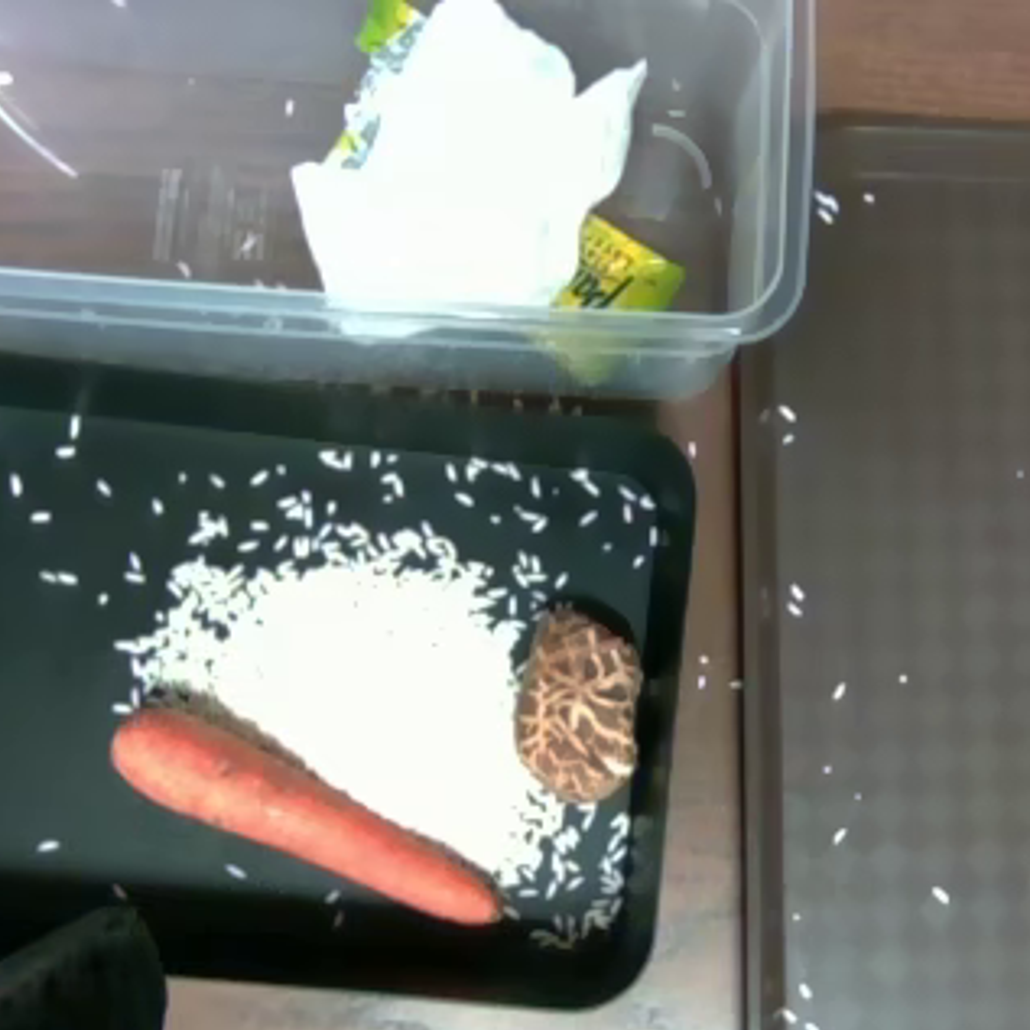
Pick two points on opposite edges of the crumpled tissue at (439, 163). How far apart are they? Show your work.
Real size ~ 8.3 cm
Endpoints: (345, 126), (586, 223)
Apparent size = sqrt((586 - 345)**2 + (223 - 126)**2) = 260 px
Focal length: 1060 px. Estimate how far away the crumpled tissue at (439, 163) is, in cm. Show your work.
Distance from the camera = focal length * real size / apparent size = 1060 * 8.3 / 260 = 33.8 cm
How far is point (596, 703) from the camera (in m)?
0.348
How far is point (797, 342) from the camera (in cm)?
38.9
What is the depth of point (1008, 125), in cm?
40.4
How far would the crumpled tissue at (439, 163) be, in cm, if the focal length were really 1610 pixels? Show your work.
Distance from the camera = focal length * real size / apparent size = 1610 * 8.3 / 260 = 51.4 cm
